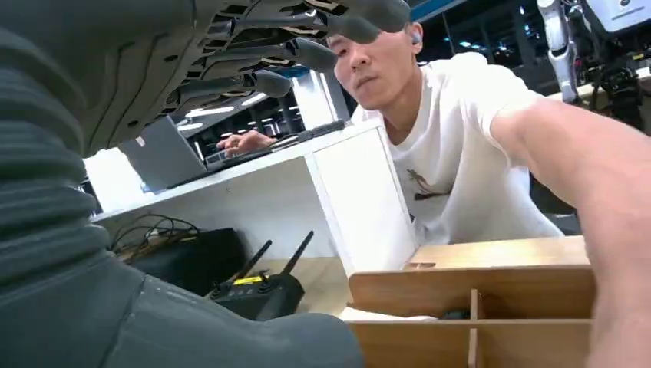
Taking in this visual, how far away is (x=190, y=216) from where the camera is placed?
90.7cm

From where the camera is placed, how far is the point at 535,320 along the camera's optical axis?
0.177 meters

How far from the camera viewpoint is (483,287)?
211mm

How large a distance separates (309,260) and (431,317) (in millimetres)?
518

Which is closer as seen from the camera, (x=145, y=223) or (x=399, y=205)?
(x=399, y=205)

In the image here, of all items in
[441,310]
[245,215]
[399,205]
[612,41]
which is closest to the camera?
[441,310]

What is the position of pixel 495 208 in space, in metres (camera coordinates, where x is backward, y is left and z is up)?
(-0.637, -0.328, -0.044)

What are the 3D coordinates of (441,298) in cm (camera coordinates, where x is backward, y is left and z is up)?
(-22.8, -8.0, -7.8)

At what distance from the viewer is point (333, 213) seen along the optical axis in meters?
0.450

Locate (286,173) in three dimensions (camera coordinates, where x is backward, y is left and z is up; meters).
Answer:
(-0.703, 0.080, 0.025)

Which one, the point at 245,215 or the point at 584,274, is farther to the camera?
the point at 245,215

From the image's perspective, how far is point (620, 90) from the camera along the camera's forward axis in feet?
5.839

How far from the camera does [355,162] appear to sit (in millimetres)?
505

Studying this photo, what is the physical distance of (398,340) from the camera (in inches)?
8.65

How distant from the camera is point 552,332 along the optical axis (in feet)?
0.567

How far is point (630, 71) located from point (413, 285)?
223.0cm

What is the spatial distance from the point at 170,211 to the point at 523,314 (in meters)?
0.920

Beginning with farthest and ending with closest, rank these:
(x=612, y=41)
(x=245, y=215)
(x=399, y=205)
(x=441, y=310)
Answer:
(x=612, y=41), (x=245, y=215), (x=399, y=205), (x=441, y=310)

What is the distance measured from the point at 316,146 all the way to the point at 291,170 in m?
0.262

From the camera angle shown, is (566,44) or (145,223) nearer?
(145,223)

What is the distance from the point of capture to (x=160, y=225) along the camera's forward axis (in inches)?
37.84

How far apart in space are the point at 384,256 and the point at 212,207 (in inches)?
19.85

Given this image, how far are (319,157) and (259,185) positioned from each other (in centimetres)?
34.5
